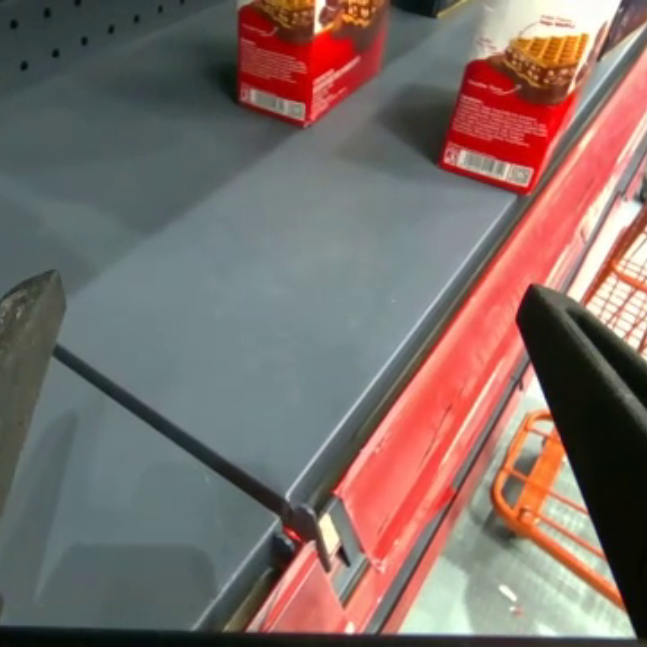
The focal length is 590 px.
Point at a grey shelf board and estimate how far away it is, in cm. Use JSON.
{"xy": [266, 248], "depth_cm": 24.8}
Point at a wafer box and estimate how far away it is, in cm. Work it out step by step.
Location: (538, 44)
Opposite edges: (471, 63), (578, 101)
Size in pixels = sqrt((578 - 471)^2 + (101 - 63)^2) = 114 px
Physical size ≈ 5.1 cm
Distance = focal length * physical size / size in pixels = 590 * 5.1 / 114 = 26.4 cm
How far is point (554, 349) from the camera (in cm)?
11.0
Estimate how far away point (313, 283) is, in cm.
23.6
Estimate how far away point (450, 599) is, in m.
0.97
